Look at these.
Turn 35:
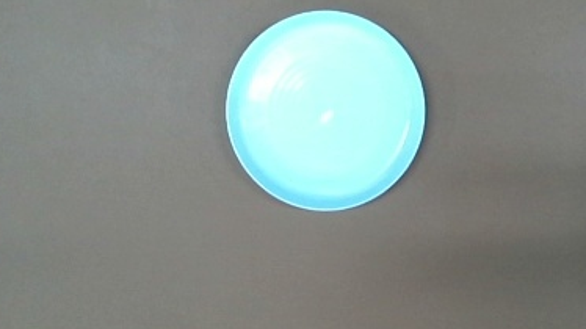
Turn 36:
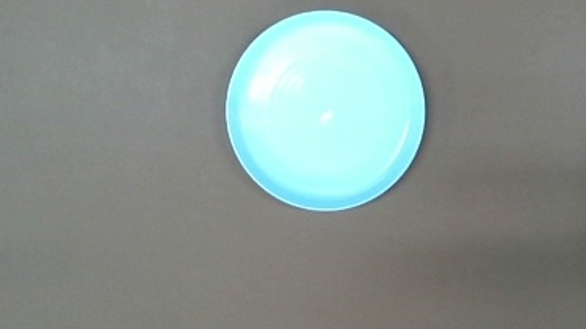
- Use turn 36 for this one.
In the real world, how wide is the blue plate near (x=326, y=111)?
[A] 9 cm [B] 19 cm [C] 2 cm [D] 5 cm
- [B] 19 cm
